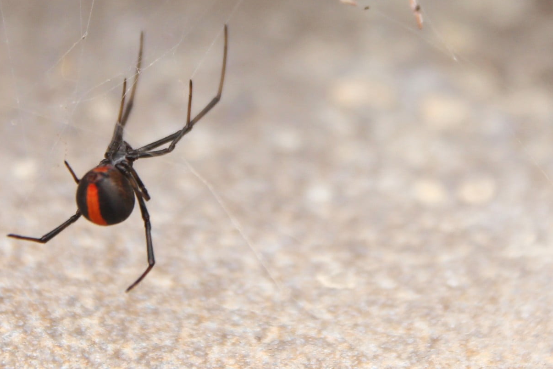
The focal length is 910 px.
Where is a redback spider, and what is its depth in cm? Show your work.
Location: (119, 170)
Endpoints: (45, 241), (224, 25)
Apparent size = sqrt((224 - 45)^2 + (241 - 25)^2) = 281 px
Physical size: about 4.2 cm
Distance from the camera = focal length * physical size / apparent size = 910 * 4.2 / 281 = 13.6 cm
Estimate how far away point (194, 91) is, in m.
0.177
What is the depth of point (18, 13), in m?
0.177
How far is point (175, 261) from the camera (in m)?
0.142
